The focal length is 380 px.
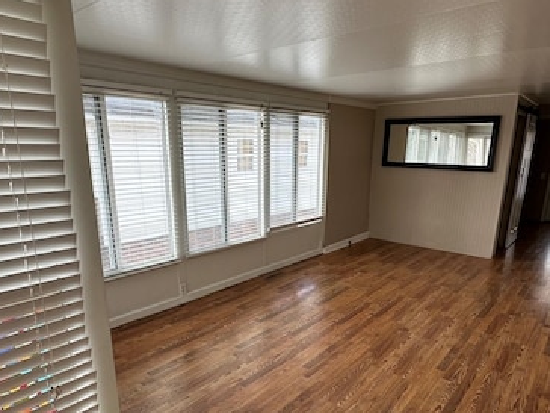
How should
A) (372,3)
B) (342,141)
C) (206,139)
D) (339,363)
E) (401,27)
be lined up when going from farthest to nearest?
1. (342,141)
2. (206,139)
3. (339,363)
4. (401,27)
5. (372,3)

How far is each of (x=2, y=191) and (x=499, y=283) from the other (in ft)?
15.3

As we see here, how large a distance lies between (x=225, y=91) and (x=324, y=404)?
302 centimetres

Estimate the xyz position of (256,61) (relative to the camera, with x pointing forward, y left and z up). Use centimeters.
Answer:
(321, 14, 112)

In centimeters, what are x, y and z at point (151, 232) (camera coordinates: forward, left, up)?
(343, 109, -25)

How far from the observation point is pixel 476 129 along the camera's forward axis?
17.0 feet

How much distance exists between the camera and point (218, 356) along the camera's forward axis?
2.77m

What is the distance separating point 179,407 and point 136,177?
1.87 m

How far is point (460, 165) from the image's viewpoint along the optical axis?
5322 millimetres

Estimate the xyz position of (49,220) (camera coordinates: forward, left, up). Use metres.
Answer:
(1.12, 0.65, -0.05)

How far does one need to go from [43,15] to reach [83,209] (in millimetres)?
517

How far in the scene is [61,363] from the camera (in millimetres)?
1158

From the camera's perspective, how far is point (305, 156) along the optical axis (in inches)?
199

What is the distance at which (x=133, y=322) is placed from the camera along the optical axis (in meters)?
3.34

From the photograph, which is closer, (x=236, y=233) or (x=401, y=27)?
(x=401, y=27)

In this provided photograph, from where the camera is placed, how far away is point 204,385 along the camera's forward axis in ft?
7.94

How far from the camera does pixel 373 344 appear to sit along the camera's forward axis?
292 cm

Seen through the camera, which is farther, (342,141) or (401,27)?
(342,141)

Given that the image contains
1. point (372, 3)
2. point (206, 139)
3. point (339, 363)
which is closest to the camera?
point (372, 3)

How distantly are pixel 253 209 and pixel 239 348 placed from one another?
6.12 ft

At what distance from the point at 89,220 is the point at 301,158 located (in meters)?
3.91

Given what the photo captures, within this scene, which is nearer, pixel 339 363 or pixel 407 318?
pixel 339 363

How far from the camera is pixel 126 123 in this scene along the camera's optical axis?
3.17m
